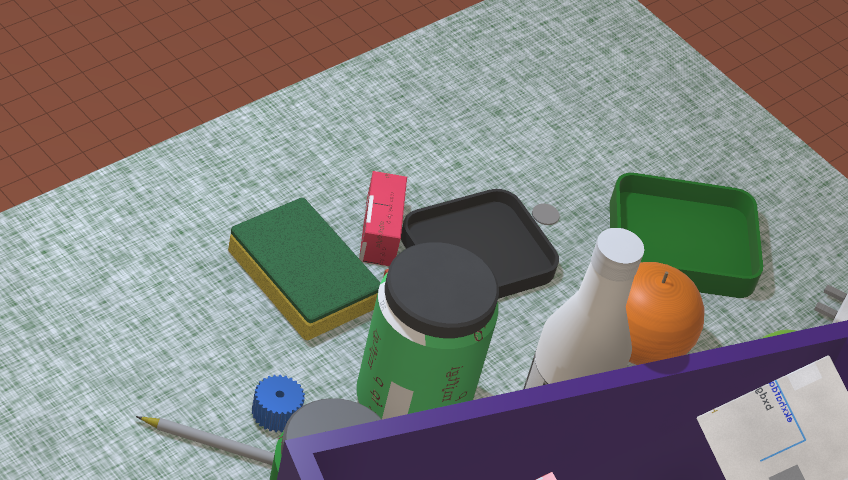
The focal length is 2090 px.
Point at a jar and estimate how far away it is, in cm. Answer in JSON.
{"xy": [428, 331], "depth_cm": 137.5}
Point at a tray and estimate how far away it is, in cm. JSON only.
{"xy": [693, 230], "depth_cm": 164.7}
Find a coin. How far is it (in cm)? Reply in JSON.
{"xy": [545, 214], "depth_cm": 163.2}
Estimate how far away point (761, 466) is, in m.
1.24
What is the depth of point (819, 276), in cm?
164.0
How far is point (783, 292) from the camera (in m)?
1.62
